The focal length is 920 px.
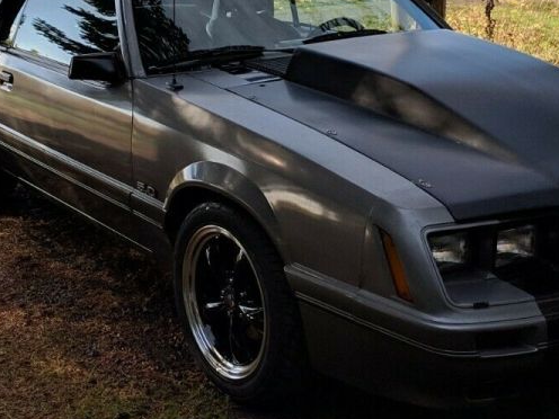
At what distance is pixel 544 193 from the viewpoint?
2806 millimetres

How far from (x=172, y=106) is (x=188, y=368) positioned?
1049 millimetres

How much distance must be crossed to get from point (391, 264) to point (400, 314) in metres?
0.15

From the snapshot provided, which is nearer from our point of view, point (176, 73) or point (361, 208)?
point (361, 208)

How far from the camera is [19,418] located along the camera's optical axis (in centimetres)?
329

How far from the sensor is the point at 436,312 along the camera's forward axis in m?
2.61

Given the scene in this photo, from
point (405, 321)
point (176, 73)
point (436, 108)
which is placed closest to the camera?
point (405, 321)

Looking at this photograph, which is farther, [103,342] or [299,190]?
[103,342]

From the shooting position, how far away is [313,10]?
429 centimetres

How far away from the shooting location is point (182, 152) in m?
3.45

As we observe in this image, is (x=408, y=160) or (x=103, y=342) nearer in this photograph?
(x=408, y=160)

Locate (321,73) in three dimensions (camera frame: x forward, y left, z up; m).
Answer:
(3.54, -0.16, 0.53)

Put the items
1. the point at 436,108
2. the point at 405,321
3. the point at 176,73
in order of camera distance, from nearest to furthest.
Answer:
the point at 405,321 < the point at 436,108 < the point at 176,73

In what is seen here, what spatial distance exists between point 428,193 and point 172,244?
1256mm

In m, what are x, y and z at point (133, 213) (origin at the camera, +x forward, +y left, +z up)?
(3.84, 0.62, -0.02)

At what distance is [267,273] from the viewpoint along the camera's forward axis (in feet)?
10.1

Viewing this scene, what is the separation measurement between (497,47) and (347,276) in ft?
5.25

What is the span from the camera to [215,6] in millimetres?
4068

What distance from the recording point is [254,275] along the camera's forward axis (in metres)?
3.25

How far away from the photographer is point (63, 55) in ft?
14.2

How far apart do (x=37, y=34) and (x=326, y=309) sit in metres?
2.52

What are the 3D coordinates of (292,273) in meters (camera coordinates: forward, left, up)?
(2.97, -0.04, -0.20)

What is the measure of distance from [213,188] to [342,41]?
1060 millimetres
